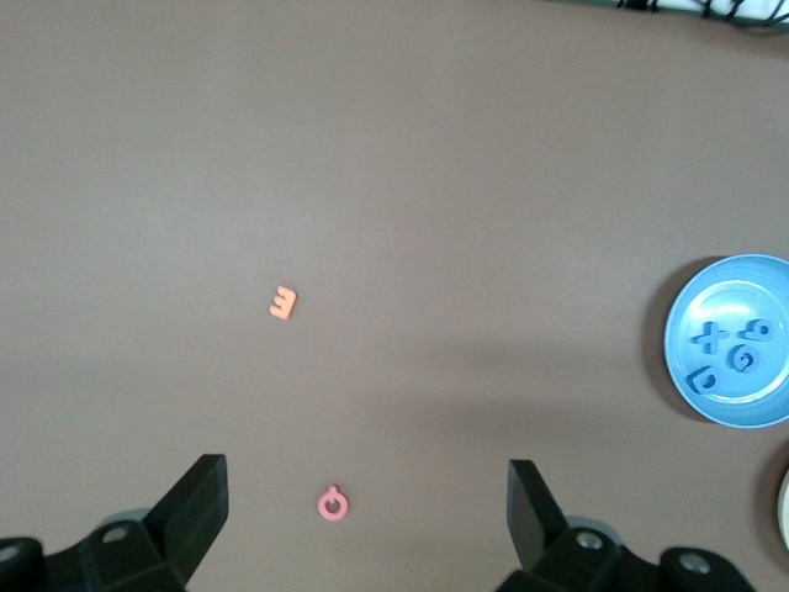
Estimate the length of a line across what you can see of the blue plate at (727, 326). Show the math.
True size ≈ 19.0 cm
Opposite edges: (726, 258), (726, 424)
Size in pixels = 424 − 258 = 166 px
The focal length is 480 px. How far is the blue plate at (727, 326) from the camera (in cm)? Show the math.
Depth = focal length × true size ÷ size in pixels = 480 × 19.0 ÷ 166 = 54.9 cm
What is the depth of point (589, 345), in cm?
55.4
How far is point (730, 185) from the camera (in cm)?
55.4
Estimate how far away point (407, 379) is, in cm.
54.8
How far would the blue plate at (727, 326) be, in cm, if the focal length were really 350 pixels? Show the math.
Depth = focal length × true size ÷ size in pixels = 350 × 19.0 ÷ 166 = 40.1 cm
